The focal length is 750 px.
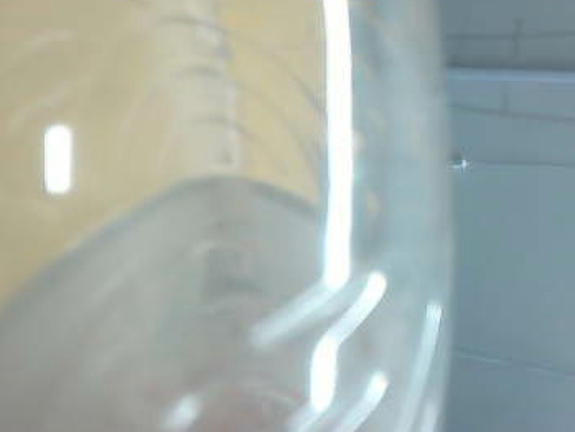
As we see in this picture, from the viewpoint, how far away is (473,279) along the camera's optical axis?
5.350 feet

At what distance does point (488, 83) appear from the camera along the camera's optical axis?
1.618 meters

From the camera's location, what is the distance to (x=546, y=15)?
1584 millimetres

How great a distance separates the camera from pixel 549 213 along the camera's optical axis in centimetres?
158.7

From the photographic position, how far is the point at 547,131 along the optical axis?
1.586m

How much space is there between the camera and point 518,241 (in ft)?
5.264

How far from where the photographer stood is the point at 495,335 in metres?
1.619

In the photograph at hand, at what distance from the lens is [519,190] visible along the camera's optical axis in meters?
1.604

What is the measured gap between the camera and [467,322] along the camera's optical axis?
5.360ft

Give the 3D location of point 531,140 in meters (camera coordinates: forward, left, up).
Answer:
(1.596, -0.516, 0.159)
